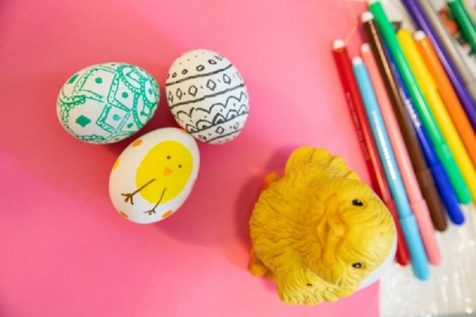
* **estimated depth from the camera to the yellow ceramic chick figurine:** 11 inches
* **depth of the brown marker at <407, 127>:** 15 inches
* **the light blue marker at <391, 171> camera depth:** 15 inches
